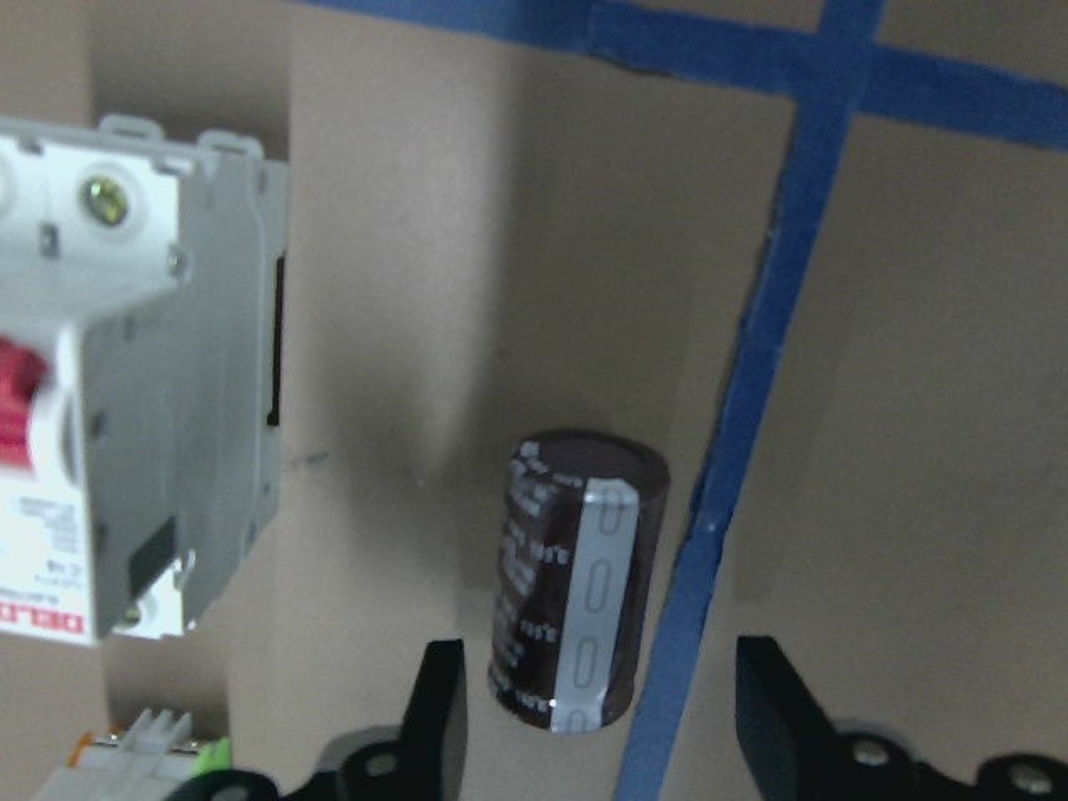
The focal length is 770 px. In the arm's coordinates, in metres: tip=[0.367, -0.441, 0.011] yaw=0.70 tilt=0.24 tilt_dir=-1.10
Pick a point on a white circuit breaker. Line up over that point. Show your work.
White circuit breaker: pixel (142, 241)
Going straight down, the gripper lands at: (598, 680)
Gap right in the picture ≈ -0.062 m
Gap up in the picture ≈ 0.094 m
Picture right, in the arm's axes = (cos(yaw), sin(yaw)) = (cos(0.70), sin(0.70)) = (0.765, 0.644)
Picture up, in the arm's axes = (-sin(yaw), cos(yaw)) = (-0.644, 0.765)
Move = gap right × picture right + gap up × picture up = -0.062 × (0.765, 0.644) + 0.094 × (-0.644, 0.765) = (-0.108, 0.032) m
Target = tip + move = (0.367, -0.441) + (-0.108, 0.032) = (0.259, -0.409) m
Length of the move = √((-0.108)² + 0.032²) = 0.113 m
Already lined up (within 0.02 m)? 0.113 ≥ 0.02, so no
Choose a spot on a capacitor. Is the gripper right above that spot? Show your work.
Capacitor: pixel (588, 493)
Going straight down, the gripper lands at: (598, 680)
Gap right in the picture ≈ -0.003 m
Gap up in the picture ≈ 0.049 m
Picture right, in the arm's axes = (cos(yaw), sin(yaw)) = (cos(0.70), sin(0.70)) = (0.765, 0.644)
Picture up, in the arm's axes = (-sin(yaw), cos(yaw)) = (-0.644, 0.765)
Move = gap right × picture right + gap up × picture up = -0.003 × (0.765, 0.644) + 0.049 × (-0.644, 0.765) = (-0.034, 0.036) m
Target = tip + move = (0.367, -0.441) + (-0.034, 0.036) = (0.333, -0.405) m
Length of the move = √((-0.034)² + 0.036²) = 0.050 m
Lined up (within 0.02 m)? 0.050 ≥ 0.02, so no
